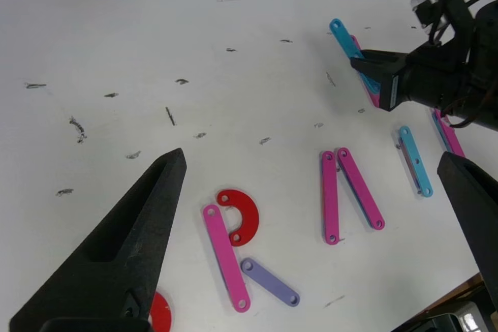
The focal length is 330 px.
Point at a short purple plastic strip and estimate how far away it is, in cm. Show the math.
Position in the image: (254, 270)
Edges: (242, 261), (298, 303)
Size in pixels = √((298 − 242)² + (303 − 261)²) = 70 px
True size ≈ 8.9 cm
Distance from the camera = focal length × true size / size in pixels = 330 × 8.9 / 70 = 42.0 cm
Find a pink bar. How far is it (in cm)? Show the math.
Position in the image: (329, 162)
Edges: (328, 151), (331, 244)
Size in pixels = √((331 − 328)² + (244 − 151)²) = 93 px
True size ≈ 13.0 cm
Distance from the camera = focal length × true size / size in pixels = 330 × 13.0 / 93 = 46.1 cm
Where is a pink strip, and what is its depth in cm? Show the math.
Position in the image: (216, 227)
Edges: (209, 205), (244, 311)
Size in pixels = √((244 − 209)² + (311 − 205)²) = 112 px
True size ≈ 13.0 cm
Distance from the camera = focal length × true size / size in pixels = 330 × 13.0 / 112 = 38.3 cm
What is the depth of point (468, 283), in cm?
57.1
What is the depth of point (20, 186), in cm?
33.9
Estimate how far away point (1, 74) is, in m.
0.356
